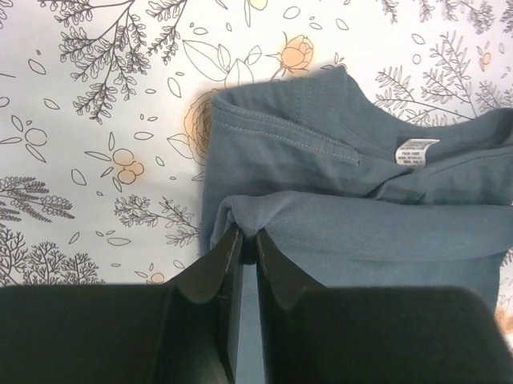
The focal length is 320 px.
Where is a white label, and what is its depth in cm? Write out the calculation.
Pixel: (410, 155)
Endpoints: (416, 166), (417, 139)
Size in pixels = √((417 − 416)² + (166 − 139)²) = 27 px
True size ≈ 1.7 cm
Distance from the camera = focal length × true size / size in pixels = 320 × 1.7 / 27 = 20.1 cm
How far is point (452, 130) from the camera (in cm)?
21.7
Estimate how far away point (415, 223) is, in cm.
18.5
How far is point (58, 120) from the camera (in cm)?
13.8
